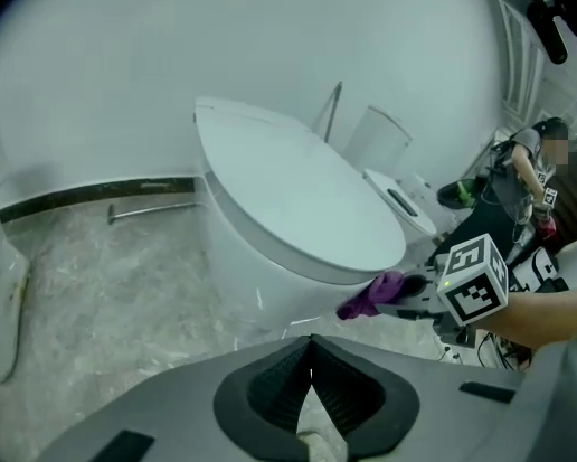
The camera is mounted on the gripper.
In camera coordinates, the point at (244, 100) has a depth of 745 millimetres.
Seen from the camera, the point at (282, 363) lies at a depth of 67 millimetres.
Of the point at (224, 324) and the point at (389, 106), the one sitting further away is the point at (389, 106).
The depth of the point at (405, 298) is 211 millimetres.
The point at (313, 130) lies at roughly 1002 millimetres from the camera.
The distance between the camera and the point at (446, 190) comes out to 1145 millimetres.
